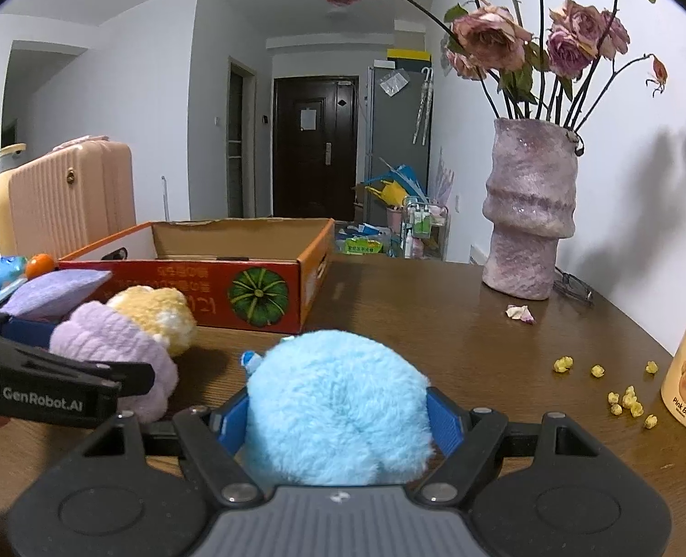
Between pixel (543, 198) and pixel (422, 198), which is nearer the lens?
Looking at pixel (422, 198) and pixel (543, 198), what sits nearer the lens is pixel (543, 198).
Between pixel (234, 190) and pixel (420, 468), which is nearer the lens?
Looking at pixel (420, 468) and pixel (234, 190), what sits nearer the lens is pixel (420, 468).
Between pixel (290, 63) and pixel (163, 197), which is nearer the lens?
Looking at pixel (163, 197) and pixel (290, 63), what sits nearer the lens is pixel (163, 197).
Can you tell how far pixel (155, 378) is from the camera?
The depth at pixel (155, 378) is 0.18m.
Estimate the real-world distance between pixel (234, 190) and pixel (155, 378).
distance from pixel (234, 190) to pixel (155, 378) is roughly 3.91m
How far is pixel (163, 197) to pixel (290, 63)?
The real-world distance between pixel (163, 197) and pixel (290, 63) is approximately 2.87m.
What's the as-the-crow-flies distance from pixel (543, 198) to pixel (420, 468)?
The estimated distance from pixel (420, 468) to pixel (543, 198) is 0.38m.
